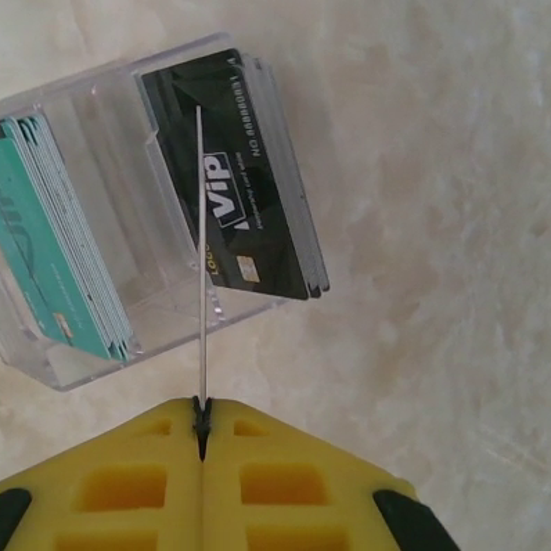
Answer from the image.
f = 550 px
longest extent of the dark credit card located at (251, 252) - 89 millimetres
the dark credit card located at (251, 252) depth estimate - 202 millimetres
